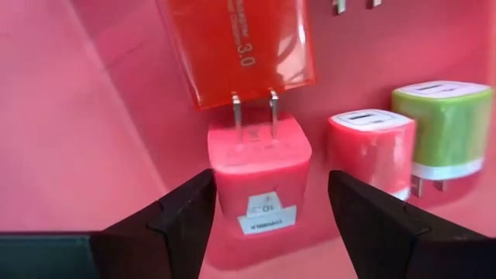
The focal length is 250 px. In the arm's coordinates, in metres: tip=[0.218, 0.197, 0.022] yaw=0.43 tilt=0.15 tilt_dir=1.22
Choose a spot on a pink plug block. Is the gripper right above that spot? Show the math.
Pink plug block: pixel (260, 177)
Going straight down, the gripper lands at: (272, 185)
Error right in the image ~ -0.009 m
Error up in the image ~ 0.013 m
Image right, in the arm's axes = (cos(yaw), sin(yaw)) = (cos(0.43), sin(0.43)) = (0.909, 0.417)
Image up, in the arm's axes = (-sin(yaw), cos(yaw)) = (-0.417, 0.909)
Move = error right * image right + error up * image up = -0.009 * (0.909, 0.417) + 0.013 * (-0.417, 0.909) = (-0.014, 0.008) m
Goal = tip + move = (0.218, 0.197) + (-0.014, 0.008) = (0.204, 0.205) m
Length of the move = sqrt((-0.014)**2 + 0.008**2) = 0.016 m
Lined up (within 0.02 m)? 0.016 < 0.02, so yes
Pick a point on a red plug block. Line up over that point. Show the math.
Red plug block: pixel (236, 46)
Going straight down, the gripper lands at: (272, 185)
Error right in the image ~ -0.017 m
Error up in the image ~ 0.055 m
Image right, in the arm's axes = (cos(yaw), sin(yaw)) = (cos(0.43), sin(0.43)) = (0.909, 0.417)
Image up, in the arm's axes = (-sin(yaw), cos(yaw)) = (-0.417, 0.909)
Move = error right * image right + error up * image up = -0.017 * (0.909, 0.417) + 0.055 * (-0.417, 0.909) = (-0.038, 0.043) m
Goal = tip + move = (0.218, 0.197) + (-0.038, 0.043) = (0.180, 0.240) m
Length of the move = sqrt((-0.038)**2 + 0.043**2) = 0.057 m
Lined up before moving (within 0.02 m)? 0.057 >= 0.02, so no
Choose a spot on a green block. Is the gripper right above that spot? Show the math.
Green block: pixel (442, 125)
Going straight down, the gripper lands at: (272, 185)
Error right in the image ~ 0.060 m
Error up in the image ~ 0.028 m
Image right, in the arm's axes = (cos(yaw), sin(yaw)) = (cos(0.43), sin(0.43)) = (0.909, 0.417)
Image up, in the arm's axes = (-sin(yaw), cos(yaw)) = (-0.417, 0.909)
Move = error right * image right + error up * image up = 0.060 * (0.909, 0.417) + 0.028 * (-0.417, 0.909) = (0.043, 0.050) m
Goal = tip + move = (0.218, 0.197) + (0.043, 0.050) = (0.261, 0.247) m
Length of the move = sqrt(0.043**2 + 0.050**2) = 0.066 m
Lined up (within 0.02 m)? 0.066 >= 0.02, so no
